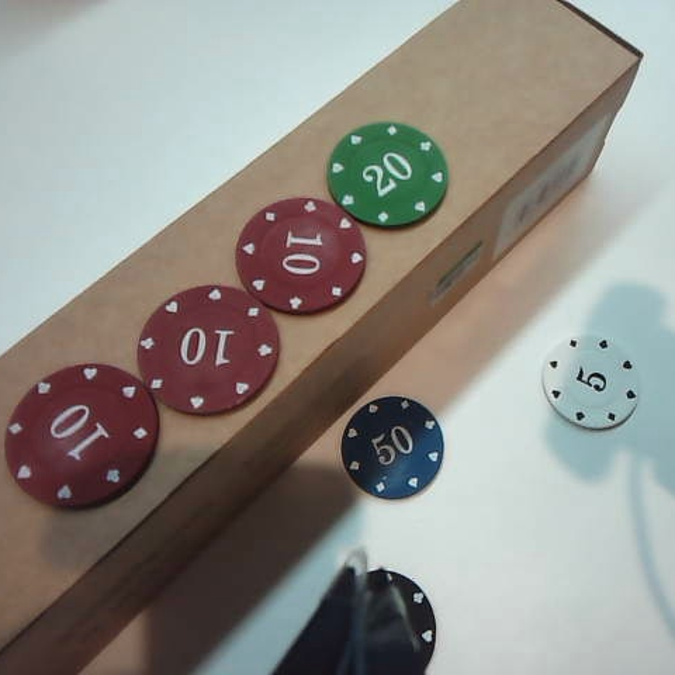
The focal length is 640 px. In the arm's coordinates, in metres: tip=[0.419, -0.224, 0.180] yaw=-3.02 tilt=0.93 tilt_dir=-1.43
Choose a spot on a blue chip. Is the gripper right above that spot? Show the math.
Blue chip: pixel (391, 449)
Where the gripper would land: (400, 614)
Gap right in the image: about -0.005 m
Gap up in the image: about 0.057 m
Image right, in the arm's axes = (cos(yaw), sin(yaw)) = (cos(-3.02), sin(-3.02)) = (-0.993, -0.121)
Image up, in the arm's axes = (-sin(yaw), cos(yaw)) = (0.121, -0.993)
Move = gap right * image right + gap up * image up = -0.005 * (-0.993, -0.121) + 0.057 * (0.121, -0.993) = (0.012, -0.056) m
New position = tip + move = (0.419, -0.224) + (0.012, -0.056) = (0.431, -0.280) m
Distance to move = sqrt(0.012^2 + (-0.056)^2) = 0.057 m
Lined up (within 0.02 m)? 0.057 >= 0.02, so no
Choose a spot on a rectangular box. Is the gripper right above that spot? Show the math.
Rectangular box: pixel (519, 85)
Where the gripper would land: (400, 614)
Gap right in the image: about 0.038 m
Gap up in the image: about 0.168 m
Image right, in the arm's axes = (cos(yaw), sin(yaw)) = (cos(-3.02), sin(-3.02)) = (-0.993, -0.121)
Image up, in the arm's axes = (-sin(yaw), cos(yaw)) = (0.121, -0.993)
Move = gap right * image right + gap up * image up = 0.038 * (-0.993, -0.121) + 0.168 * (0.121, -0.993) = (-0.017, -0.171) m
New position = tip + move = (0.419, -0.224) + (-0.017, -0.171) = (0.402, -0.395) m
Distance to move = sqrt((-0.017)^2 + (-0.171)^2) = 0.172 m
Lined up (within 0.02 m)? 0.172 >= 0.02, so no
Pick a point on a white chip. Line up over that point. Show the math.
White chip: pixel (591, 383)
Where the gripper would land: (400, 614)
Gap right in the image: about 0.073 m
Gap up in the image: about 0.087 m
Image right, in the arm's axes = (cos(yaw), sin(yaw)) = (cos(-3.02), sin(-3.02)) = (-0.993, -0.121)
Image up, in the arm's axes = (-sin(yaw), cos(yaw)) = (0.121, -0.993)
Move = gap right * image right + gap up * image up = 0.073 * (-0.993, -0.121) + 0.087 * (0.121, -0.993) = (-0.062, -0.095) m
New position = tip + move = (0.419, -0.224) + (-0.062, -0.095) = (0.357, -0.319) m
Distance to move = sqrt((-0.062)^2 + (-0.095)^2) = 0.113 m
Lined up to begin with (within 0.02 m)? 0.113 >= 0.02, so no
